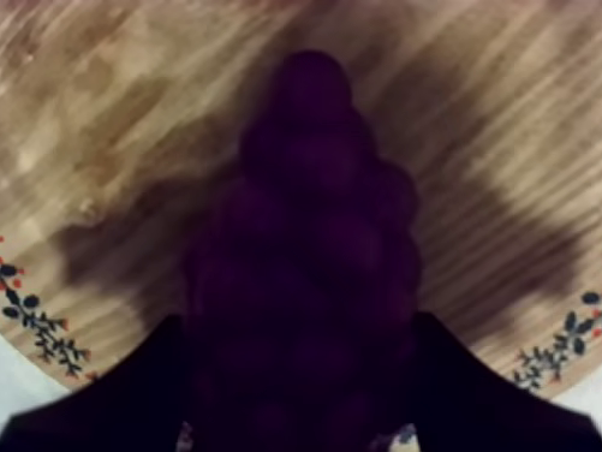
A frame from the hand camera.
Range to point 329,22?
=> Point 329,22 sits about 0.107m away.
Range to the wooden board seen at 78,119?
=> The wooden board seen at 78,119 sits about 0.119m away.
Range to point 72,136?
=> Point 72,136 sits about 0.121m away.
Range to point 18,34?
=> Point 18,34 sits about 0.108m away.
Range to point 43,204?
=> Point 43,204 sits about 0.128m away.
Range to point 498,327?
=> Point 498,327 sits about 0.135m away.
